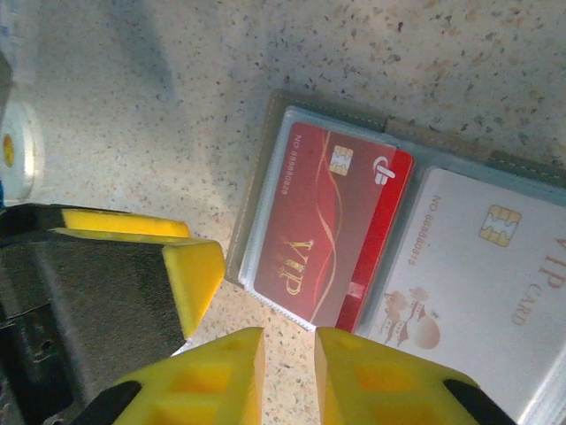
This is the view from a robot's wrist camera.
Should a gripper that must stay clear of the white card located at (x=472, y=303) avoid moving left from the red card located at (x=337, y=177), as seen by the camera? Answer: No.
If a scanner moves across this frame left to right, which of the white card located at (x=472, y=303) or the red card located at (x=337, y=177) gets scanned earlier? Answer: The red card.
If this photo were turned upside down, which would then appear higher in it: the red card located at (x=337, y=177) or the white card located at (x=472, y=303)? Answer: The white card.
